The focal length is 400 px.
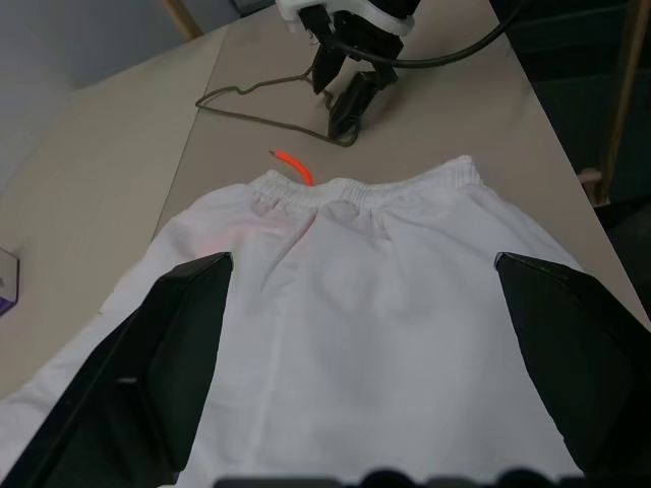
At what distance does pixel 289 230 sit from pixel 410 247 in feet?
0.37

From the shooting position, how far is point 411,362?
0.735 feet

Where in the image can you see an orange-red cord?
[293, 165]

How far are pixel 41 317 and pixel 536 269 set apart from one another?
488 mm

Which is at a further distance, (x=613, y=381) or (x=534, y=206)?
(x=534, y=206)

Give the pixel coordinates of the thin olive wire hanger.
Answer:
(243, 92)

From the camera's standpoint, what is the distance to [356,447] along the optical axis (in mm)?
210

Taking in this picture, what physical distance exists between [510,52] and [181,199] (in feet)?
1.18

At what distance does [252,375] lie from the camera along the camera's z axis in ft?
0.82

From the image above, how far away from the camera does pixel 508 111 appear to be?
31.7 cm

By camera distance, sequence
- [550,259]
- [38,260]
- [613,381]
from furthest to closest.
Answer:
[38,260] → [550,259] → [613,381]

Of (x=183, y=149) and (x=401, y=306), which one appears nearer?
(x=401, y=306)

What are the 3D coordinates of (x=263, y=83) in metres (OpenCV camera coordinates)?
(-0.077, -0.211, 0.511)

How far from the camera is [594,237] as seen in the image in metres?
0.23

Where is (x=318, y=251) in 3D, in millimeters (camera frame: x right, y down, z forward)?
(-3, 3, 271)

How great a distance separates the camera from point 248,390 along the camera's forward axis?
245 millimetres

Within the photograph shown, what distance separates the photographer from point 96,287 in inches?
16.21

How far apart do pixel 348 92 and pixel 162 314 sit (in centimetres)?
32.7

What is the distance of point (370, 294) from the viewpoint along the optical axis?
250 mm
